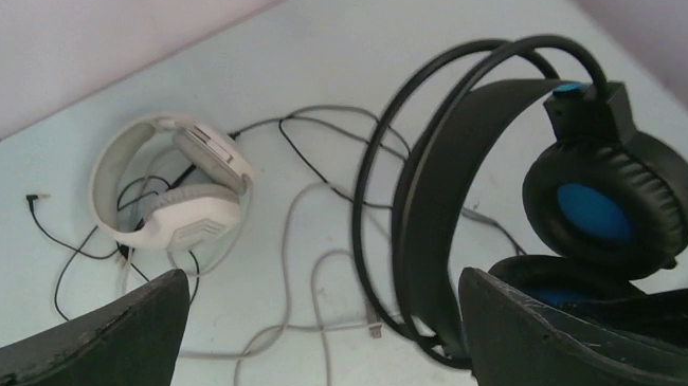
**Question:** Sliding the white-grey headphones at pixel (195, 210) straight sideways in the image until it meets the small slim black headphones at pixel (613, 199), which direction would it travel: right or left? Return JSON.
**Answer:** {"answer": "right"}

**Question:** Would denying that the small slim black headphones at pixel (613, 199) is to the right of the white-grey headphones at pixel (195, 210) be a mistake? Return JSON.
**Answer:** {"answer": "yes"}

